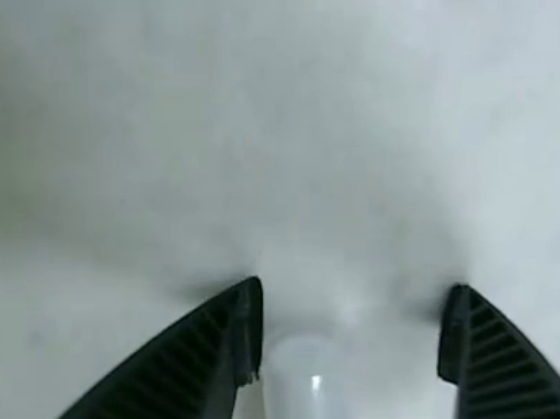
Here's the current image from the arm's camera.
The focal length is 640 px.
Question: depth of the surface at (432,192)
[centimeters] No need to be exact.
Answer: 13 centimeters or so.

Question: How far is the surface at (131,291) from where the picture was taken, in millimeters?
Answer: Around 148 millimeters.

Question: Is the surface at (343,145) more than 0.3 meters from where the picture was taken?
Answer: no

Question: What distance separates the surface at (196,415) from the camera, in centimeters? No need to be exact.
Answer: 10 centimeters from the camera.

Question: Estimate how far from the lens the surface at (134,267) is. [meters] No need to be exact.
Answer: Roughly 0.15 meters.

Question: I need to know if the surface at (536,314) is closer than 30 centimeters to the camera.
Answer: yes

